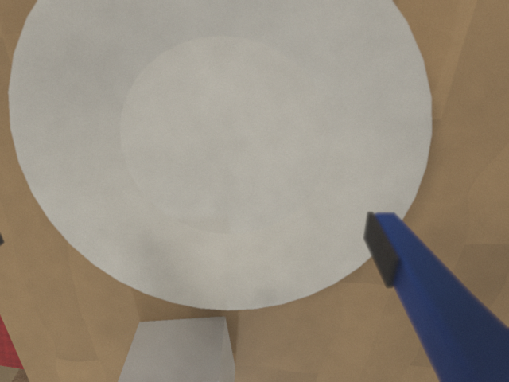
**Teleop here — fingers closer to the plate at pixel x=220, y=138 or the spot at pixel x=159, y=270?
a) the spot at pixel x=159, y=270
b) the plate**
b) the plate

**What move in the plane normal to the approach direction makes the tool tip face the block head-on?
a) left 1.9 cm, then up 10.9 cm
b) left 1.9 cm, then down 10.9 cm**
b) left 1.9 cm, then down 10.9 cm

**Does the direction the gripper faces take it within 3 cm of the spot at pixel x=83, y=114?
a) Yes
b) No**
b) No

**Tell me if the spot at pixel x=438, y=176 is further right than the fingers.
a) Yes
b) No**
a) Yes

